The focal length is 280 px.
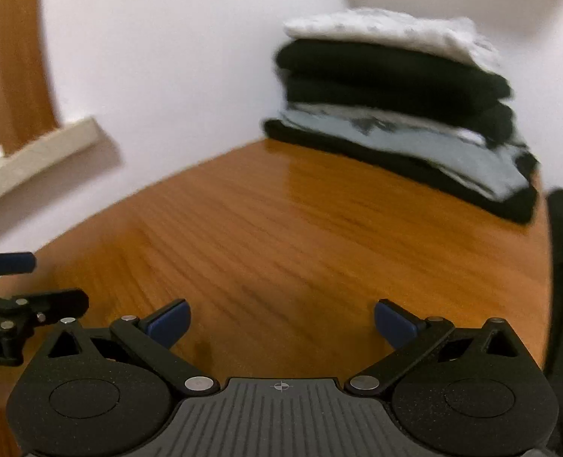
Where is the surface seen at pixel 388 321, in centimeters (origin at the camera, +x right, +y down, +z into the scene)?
(4.5, 3.9, 10.8)

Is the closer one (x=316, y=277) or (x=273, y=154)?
(x=316, y=277)

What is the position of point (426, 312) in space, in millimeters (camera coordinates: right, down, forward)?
(89, 50, 151)

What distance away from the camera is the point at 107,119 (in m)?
0.254

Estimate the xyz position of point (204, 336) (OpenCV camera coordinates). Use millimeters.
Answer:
(-45, 63, 152)

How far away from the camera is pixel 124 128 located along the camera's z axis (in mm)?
274

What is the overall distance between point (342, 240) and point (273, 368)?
0.114 meters

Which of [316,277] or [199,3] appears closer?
[316,277]

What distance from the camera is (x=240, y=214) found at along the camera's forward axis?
0.834 feet

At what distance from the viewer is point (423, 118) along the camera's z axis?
28.9cm

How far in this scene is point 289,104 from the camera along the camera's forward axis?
0.431m

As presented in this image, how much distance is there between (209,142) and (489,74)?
1.172 feet

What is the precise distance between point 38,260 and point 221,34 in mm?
361

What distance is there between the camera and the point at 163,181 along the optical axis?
0.335 meters

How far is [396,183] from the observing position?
0.922 feet

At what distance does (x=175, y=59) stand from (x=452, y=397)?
0.379m

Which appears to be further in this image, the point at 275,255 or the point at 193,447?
the point at 275,255

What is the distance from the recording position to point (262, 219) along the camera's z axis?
0.803ft

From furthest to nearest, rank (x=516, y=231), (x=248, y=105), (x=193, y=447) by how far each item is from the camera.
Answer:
(x=248, y=105) → (x=516, y=231) → (x=193, y=447)

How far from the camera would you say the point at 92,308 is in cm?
17.1

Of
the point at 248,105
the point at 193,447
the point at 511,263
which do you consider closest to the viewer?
the point at 193,447

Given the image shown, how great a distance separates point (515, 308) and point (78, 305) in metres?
0.286

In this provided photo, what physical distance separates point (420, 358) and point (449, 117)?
0.971 ft
